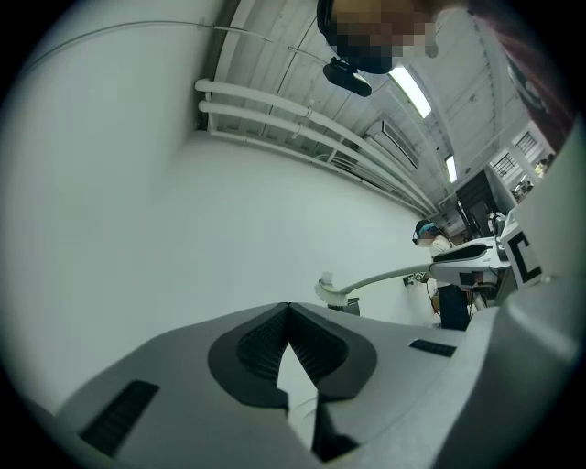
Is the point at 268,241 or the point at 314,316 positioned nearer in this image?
the point at 314,316

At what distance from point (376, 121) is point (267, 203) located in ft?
5.827

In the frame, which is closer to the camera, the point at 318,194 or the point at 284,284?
the point at 284,284

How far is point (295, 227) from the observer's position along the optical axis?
90.5 centimetres

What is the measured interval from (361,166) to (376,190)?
19.62 inches

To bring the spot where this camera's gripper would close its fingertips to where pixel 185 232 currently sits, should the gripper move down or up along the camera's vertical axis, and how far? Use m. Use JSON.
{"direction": "up", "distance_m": 0.064}

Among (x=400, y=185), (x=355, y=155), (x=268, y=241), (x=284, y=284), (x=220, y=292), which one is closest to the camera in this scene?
(x=220, y=292)

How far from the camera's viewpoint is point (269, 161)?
1.151m

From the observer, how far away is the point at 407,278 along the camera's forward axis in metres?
1.190

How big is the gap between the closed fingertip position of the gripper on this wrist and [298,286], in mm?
650

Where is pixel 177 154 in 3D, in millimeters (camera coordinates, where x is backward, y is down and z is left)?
(-774, -603, 865)

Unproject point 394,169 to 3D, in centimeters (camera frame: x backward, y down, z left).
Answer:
(-161.4, -94.1, -147.0)

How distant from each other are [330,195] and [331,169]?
0.556 meters

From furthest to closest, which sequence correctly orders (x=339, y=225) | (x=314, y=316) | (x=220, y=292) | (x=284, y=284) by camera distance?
(x=339, y=225) > (x=284, y=284) > (x=220, y=292) > (x=314, y=316)

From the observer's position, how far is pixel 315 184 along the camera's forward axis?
1268 mm

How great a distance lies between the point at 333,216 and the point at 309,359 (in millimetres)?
1144

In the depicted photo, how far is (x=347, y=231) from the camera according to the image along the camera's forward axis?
1.129 meters

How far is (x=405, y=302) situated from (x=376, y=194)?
5.151ft

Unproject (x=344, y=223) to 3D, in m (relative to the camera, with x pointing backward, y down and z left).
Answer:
(-1.163, -0.090, -0.461)

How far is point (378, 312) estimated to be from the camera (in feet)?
2.787

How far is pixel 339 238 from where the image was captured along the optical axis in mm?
1037

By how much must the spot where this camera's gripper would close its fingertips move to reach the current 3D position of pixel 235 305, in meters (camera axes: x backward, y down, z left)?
(-0.438, 0.263, 0.257)

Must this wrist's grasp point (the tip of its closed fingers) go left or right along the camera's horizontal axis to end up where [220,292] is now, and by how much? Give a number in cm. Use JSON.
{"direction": "left", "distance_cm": 32.6}

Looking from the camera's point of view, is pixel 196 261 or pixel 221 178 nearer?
pixel 196 261

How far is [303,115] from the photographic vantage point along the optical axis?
37.41 inches

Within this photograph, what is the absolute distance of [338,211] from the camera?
1.210 metres

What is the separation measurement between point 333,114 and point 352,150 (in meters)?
0.477
